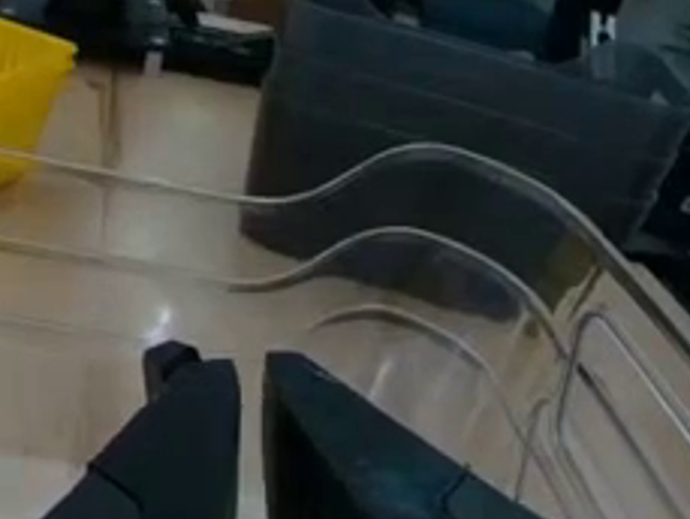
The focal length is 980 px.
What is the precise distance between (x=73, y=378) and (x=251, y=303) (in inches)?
4.21

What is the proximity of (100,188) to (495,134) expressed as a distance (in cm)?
19.5

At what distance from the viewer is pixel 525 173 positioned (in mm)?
456

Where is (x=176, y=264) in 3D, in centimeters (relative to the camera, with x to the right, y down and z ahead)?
(-7.8, 0.2, 44.3)

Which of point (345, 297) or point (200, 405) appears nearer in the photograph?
point (200, 405)

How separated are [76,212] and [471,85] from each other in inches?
7.53

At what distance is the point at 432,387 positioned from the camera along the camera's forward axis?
426 mm

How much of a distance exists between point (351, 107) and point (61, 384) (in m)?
0.19

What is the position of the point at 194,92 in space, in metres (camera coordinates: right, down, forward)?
(-0.104, -0.114, 0.658)

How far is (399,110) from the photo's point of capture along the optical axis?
1.481 feet

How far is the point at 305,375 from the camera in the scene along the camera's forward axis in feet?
0.32

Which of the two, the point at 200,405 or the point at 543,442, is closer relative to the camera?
the point at 200,405

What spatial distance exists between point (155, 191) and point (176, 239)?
0.165 feet

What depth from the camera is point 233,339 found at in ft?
1.33

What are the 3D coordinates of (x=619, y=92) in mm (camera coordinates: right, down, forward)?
(113, -71, 435)

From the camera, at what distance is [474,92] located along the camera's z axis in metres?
0.44

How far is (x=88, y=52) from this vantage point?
2.190ft

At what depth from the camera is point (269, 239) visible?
490mm

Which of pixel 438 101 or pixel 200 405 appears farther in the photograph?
pixel 438 101

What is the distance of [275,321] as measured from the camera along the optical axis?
42.9cm

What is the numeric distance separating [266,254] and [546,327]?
141mm
